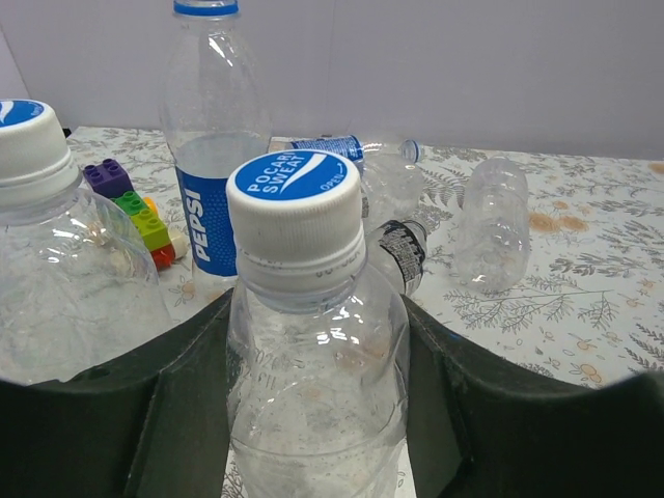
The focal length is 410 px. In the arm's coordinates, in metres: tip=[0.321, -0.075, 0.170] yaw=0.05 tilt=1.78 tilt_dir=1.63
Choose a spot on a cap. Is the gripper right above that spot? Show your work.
Cap: pixel (294, 199)
Where the gripper would land: (300, 478)
Gap right in the image ≈ -0.010 m
Gap up in the image ≈ -0.028 m (as if seen from straight overhead; perspective puts the point's pixel above the landing spot)
Image right, in the arm's axes = (cos(yaw), sin(yaw)) = (cos(0.05), sin(0.05)) = (0.999, 0.050)
Image up, in the arm's axes = (-sin(yaw), cos(yaw)) = (-0.050, 0.999)
Move = gap right × image right + gap up × image up = -0.010 × (0.999, 0.050) + (-0.028) × (-0.050, 0.999) = (-0.009, -0.028) m
New position = tip + move = (0.321, -0.075) + (-0.009, -0.028) = (0.312, -0.103) m
Length of the move = √((-0.009)² + (-0.028)²) = 0.029 m
Lined up (within 0.02 m)? 0.029 ≥ 0.02, so no
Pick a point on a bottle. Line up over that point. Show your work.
Bottle: pixel (316, 350)
Where the gripper would land: (300, 478)
Gap right in the image ≈ -0.002 m
Gap up in the image ≈ -0.035 m (as if seen from straight overhead; perspective puts the point's pixel above the landing spot)
Image right, in the arm's axes = (cos(yaw), sin(yaw)) = (cos(0.05), sin(0.05)) = (0.999, 0.050)
Image up, in the arm's axes = (-sin(yaw), cos(yaw)) = (-0.050, 0.999)
Move = gap right × image right + gap up × image up = -0.002 × (0.999, 0.050) + (-0.035) × (-0.050, 0.999) = (0.000, -0.035) m
New position = tip + move = (0.321, -0.075) + (0.000, -0.035) = (0.321, -0.110) m
Length of the move = √(0.000² + (-0.035)²) = 0.035 m
Lined up before moving (within 0.02 m)? 0.035 ≥ 0.02, so no
